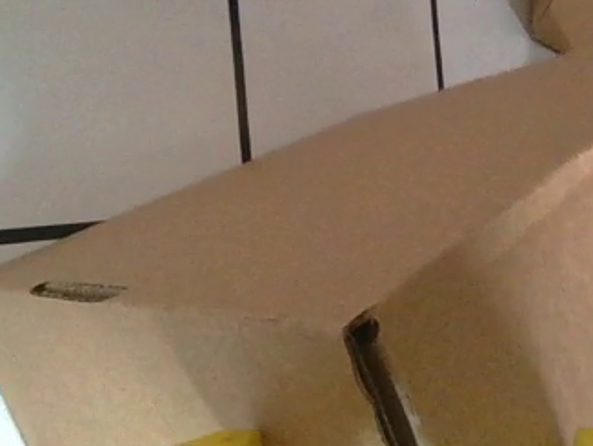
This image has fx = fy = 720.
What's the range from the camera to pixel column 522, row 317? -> Around 8.9 cm
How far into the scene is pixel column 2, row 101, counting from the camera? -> Around 19.9 cm
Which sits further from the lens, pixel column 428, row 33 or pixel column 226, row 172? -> Pixel column 428, row 33
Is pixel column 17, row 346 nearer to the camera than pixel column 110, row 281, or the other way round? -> Pixel column 110, row 281
